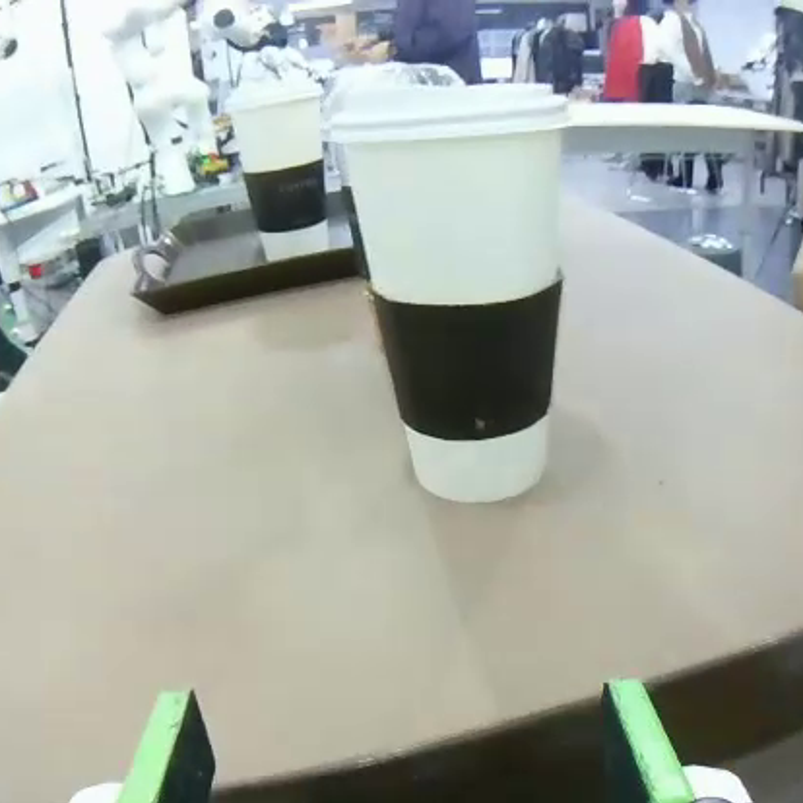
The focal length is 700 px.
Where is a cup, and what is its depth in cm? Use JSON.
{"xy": [456, 165], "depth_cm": 21.2}
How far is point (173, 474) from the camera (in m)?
0.340
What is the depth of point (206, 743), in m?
0.119
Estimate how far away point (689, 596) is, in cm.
24.2
